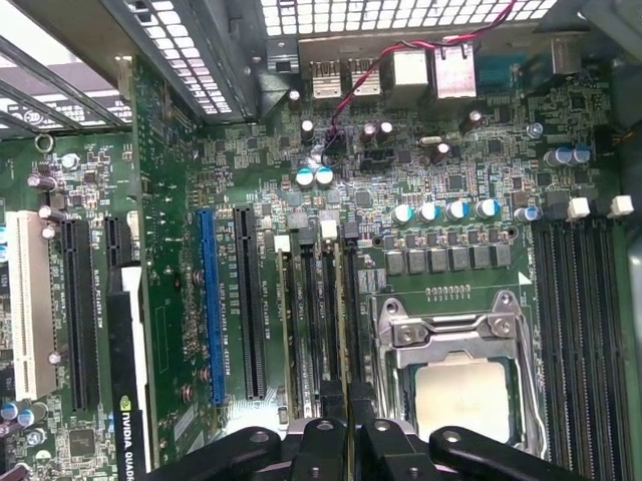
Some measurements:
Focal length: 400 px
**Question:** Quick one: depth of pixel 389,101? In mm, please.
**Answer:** It's about 188 millimeters away.

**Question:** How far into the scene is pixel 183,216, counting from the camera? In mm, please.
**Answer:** Maybe 157 millimeters.

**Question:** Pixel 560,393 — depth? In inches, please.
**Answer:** Approximately 7.5 inches.

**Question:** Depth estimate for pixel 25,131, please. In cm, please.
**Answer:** About 18.6 centimeters from the camera.

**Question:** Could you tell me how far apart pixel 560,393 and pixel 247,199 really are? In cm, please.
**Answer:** Approximately 17.8 centimeters.

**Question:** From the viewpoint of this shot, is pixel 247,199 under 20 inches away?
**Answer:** Yes.

